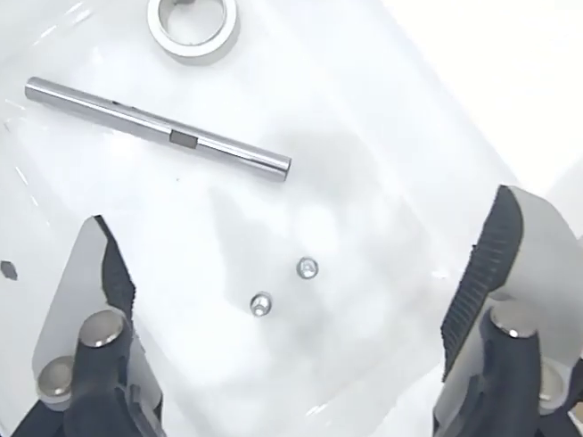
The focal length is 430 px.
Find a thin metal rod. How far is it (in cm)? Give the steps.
Position in the image: (157, 128)
Edge pixels: (25, 87), (289, 170)
Size in the image = √((289 − 25)² + (170 − 87)²) = 277 px
Actual size ≈ 15.3 cm
Depth = focal length × actual size / size in the image = 430 × 15.3 / 277 = 23.8 cm
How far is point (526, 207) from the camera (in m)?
0.097
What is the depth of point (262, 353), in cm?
23.7
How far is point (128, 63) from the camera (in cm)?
24.8
